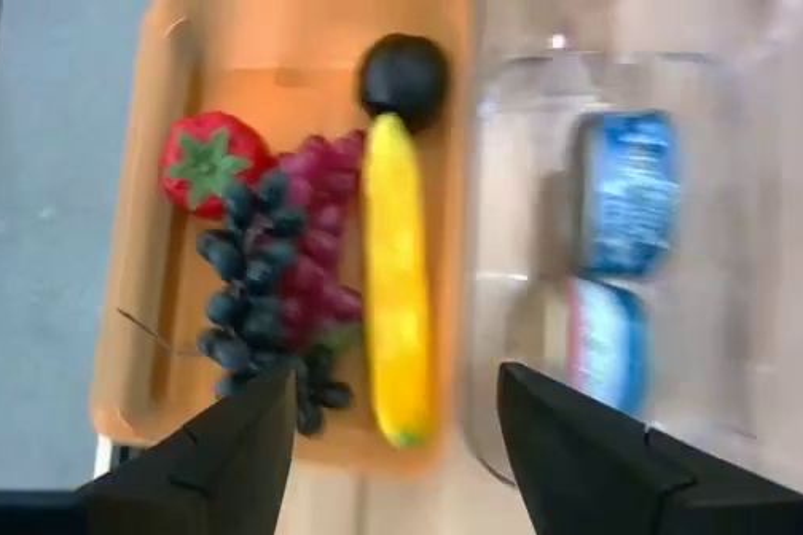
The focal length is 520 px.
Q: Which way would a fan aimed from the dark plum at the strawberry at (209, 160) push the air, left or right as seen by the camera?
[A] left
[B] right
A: [A]
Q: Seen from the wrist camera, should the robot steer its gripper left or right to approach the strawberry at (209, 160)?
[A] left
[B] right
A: [A]
